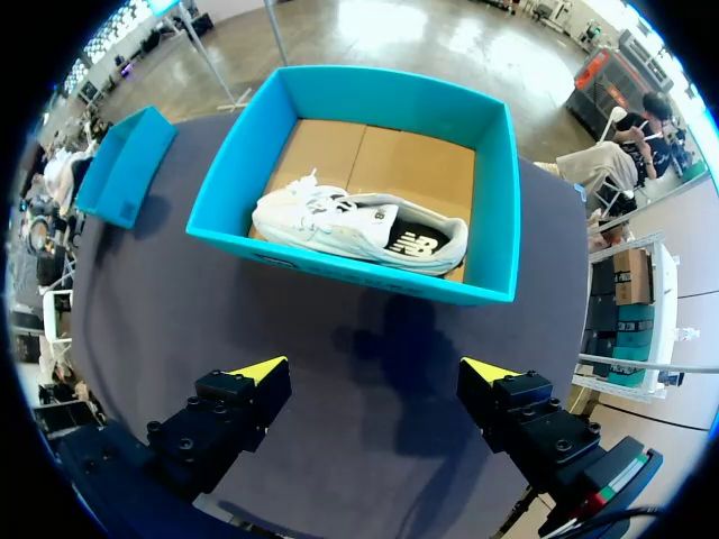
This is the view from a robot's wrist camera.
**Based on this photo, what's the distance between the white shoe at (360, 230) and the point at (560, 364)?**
~0.445 meters

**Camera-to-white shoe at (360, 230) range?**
~0.235 meters

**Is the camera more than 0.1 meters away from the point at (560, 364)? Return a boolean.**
true

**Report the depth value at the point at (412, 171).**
~0.369 meters

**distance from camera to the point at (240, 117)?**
~0.235 meters

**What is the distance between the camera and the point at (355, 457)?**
~0.308 meters

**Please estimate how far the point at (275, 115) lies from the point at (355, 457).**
~0.588 meters

